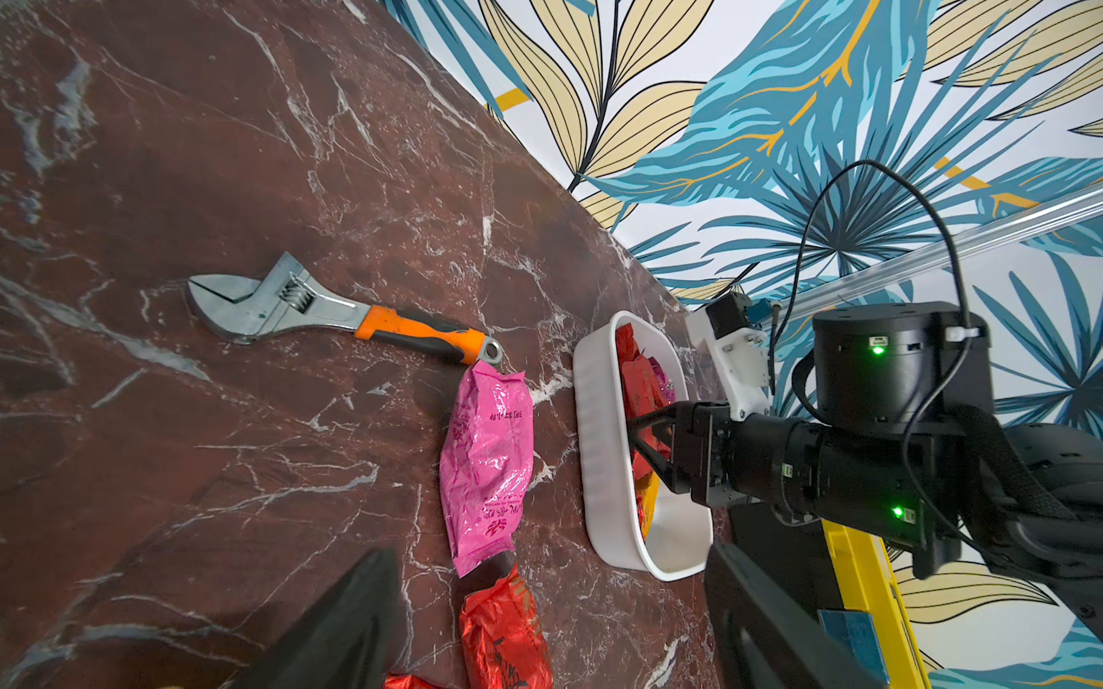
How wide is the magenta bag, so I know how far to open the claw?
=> 0.06 m
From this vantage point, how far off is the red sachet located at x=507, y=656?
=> 0.25 m
